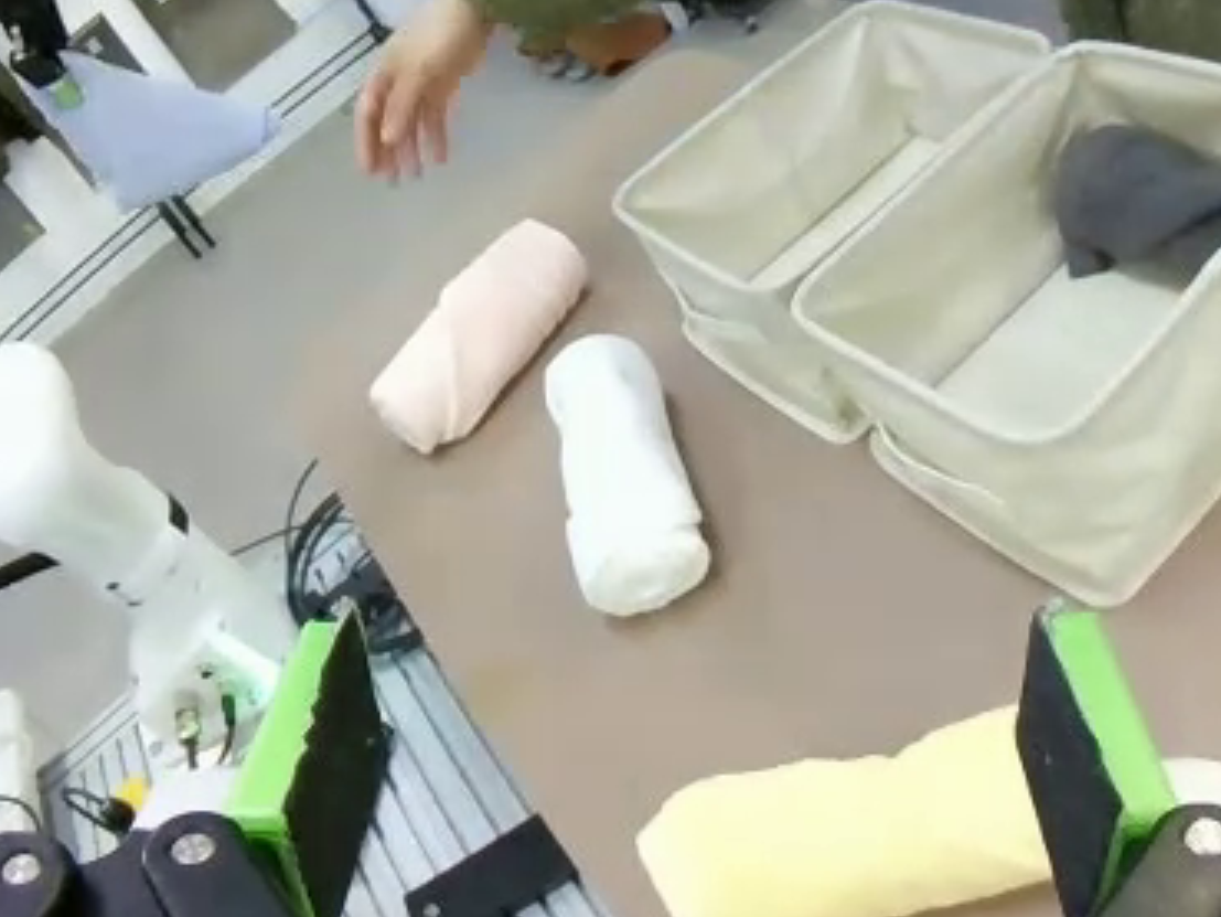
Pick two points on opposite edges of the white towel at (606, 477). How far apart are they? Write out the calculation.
Real size ≈ 7.5 cm
Endpoints: (566, 487), (679, 461)
Size in the image = √((679 − 566)² + (487 − 461)²) = 116 px
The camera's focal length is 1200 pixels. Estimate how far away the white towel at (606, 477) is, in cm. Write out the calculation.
Depth = focal length × real size ÷ size in the image = 1200 × 7.5 ÷ 116 = 77.6 cm
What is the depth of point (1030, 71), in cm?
75.1
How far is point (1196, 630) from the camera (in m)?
0.573
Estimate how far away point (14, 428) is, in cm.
88.4
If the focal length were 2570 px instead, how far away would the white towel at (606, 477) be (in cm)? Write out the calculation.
Depth = focal length × real size ÷ size in the image = 2570 × 7.5 ÷ 116 = 166.2 cm
